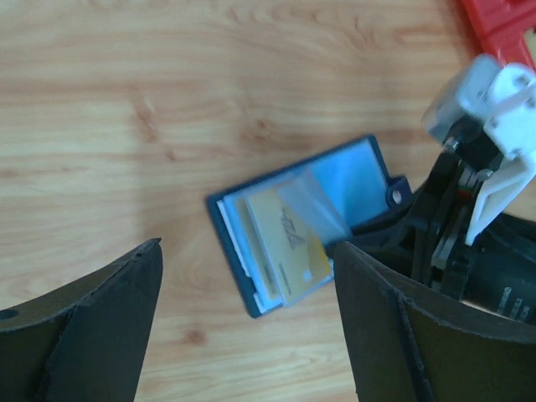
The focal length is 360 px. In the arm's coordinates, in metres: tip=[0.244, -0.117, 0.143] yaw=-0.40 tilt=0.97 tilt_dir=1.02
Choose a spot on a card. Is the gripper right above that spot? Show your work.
Card: pixel (291, 244)
Going straight down, the gripper lands at: (206, 237)
Offset right in the image ≈ 0.065 m
Offset up in the image ≈ -0.005 m
Image right, in the arm's axes = (cos(yaw), sin(yaw)) = (cos(-0.40), sin(-0.40)) = (0.921, -0.389)
Image up, in the arm's axes = (-sin(yaw), cos(yaw)) = (0.389, 0.921)
Move = offset right · image right + offset up · image up = 0.065 · (0.921, -0.389) + (-0.005) · (0.389, 0.921) = (0.058, -0.030) m
Target = tip + move = (0.244, -0.117) + (0.058, -0.030) = (0.302, -0.147) m
Distance to move = √(0.058² + (-0.030)²) = 0.065 m
Lined up (within 0.02 m)? 0.065 ≥ 0.02, so no
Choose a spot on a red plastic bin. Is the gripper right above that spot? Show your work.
Red plastic bin: pixel (501, 18)
Going straight down, the gripper lands at: (206, 237)
Offset right in the image ≈ 0.241 m
Offset up in the image ≈ 0.191 m
Image right, in the arm's axes = (cos(yaw), sin(yaw)) = (cos(-0.40), sin(-0.40)) = (0.921, -0.389)
Image up, in the arm's axes = (-sin(yaw), cos(yaw)) = (0.389, 0.921)
Move = offset right · image right + offset up · image up = 0.241 · (0.921, -0.389) + 0.191 · (0.389, 0.921) = (0.296, 0.082) m
Target = tip + move = (0.244, -0.117) + (0.296, 0.082) = (0.540, -0.035) m
Distance to move = √(0.296² + 0.082²) = 0.307 m
Lined up (within 0.02 m)? 0.307 ≥ 0.02, so no
